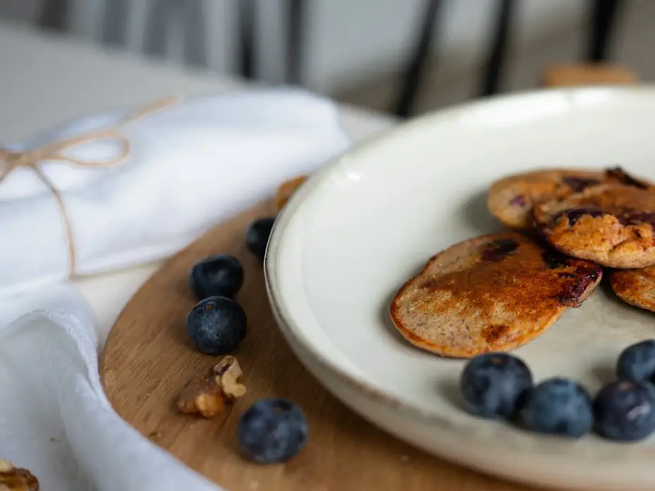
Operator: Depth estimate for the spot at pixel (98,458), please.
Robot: approximately 30 cm
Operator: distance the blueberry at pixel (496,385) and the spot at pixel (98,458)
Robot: approximately 9 cm
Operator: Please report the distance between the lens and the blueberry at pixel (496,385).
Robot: approximately 29 cm
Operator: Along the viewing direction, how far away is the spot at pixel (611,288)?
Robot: approximately 35 cm
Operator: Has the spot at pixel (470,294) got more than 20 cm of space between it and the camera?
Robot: yes
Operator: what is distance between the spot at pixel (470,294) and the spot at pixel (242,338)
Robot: approximately 6 cm
